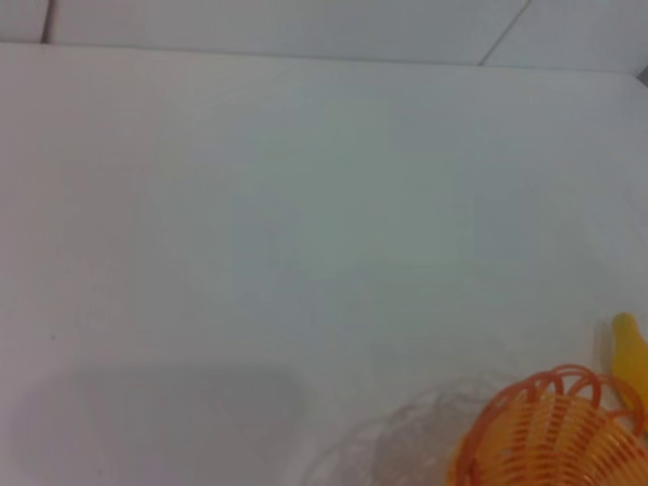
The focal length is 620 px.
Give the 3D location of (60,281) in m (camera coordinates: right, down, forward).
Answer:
(-0.105, 0.015, 0.253)

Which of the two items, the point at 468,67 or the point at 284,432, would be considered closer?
the point at 284,432

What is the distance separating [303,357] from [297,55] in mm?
252

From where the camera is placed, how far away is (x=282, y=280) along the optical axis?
30.9cm

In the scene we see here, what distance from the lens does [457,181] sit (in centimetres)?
44.8

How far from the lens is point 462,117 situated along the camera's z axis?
516mm

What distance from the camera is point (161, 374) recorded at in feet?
0.814

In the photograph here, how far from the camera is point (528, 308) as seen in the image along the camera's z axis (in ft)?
1.280

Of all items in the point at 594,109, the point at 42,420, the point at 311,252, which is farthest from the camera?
the point at 594,109

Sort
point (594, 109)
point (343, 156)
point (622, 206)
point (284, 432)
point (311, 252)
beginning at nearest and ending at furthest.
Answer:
point (284, 432)
point (311, 252)
point (343, 156)
point (622, 206)
point (594, 109)

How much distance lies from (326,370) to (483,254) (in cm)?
16.6

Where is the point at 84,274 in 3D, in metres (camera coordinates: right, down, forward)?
(-0.098, 0.012, 0.261)

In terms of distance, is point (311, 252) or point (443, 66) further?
point (443, 66)

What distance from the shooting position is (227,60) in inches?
16.10

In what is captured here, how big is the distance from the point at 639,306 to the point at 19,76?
43.0 centimetres

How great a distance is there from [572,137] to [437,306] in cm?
33.4

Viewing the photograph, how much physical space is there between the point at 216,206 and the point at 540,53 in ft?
1.552

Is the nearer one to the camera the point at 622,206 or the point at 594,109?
the point at 622,206

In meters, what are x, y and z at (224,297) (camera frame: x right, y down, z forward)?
(-0.043, 0.024, 0.286)

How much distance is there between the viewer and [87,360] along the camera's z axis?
0.779 ft

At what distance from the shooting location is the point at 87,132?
31.2cm

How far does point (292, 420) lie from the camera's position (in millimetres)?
262

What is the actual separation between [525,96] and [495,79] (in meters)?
0.037
